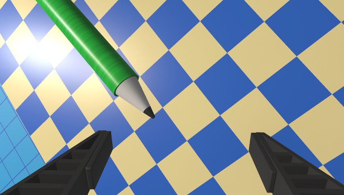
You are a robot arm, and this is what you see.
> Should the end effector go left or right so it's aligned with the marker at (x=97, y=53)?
left
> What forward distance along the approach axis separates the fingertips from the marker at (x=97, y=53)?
~0.030 m
